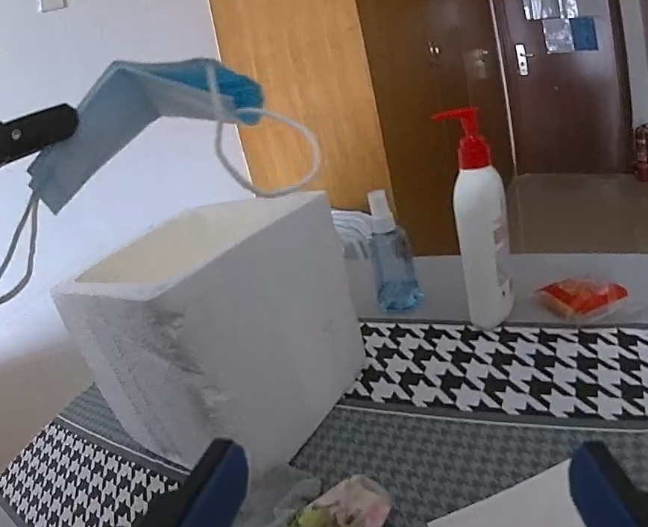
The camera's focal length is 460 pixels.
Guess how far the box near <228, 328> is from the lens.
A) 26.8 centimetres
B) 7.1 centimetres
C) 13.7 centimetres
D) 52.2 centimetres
A

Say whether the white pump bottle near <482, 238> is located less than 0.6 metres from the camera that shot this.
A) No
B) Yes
B

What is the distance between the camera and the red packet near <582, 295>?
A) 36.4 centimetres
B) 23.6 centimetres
A

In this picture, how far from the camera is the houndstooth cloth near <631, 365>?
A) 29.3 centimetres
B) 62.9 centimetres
A

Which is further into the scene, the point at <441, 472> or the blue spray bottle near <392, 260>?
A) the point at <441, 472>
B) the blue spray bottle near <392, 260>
B

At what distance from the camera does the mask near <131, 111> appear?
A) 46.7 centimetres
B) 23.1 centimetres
B

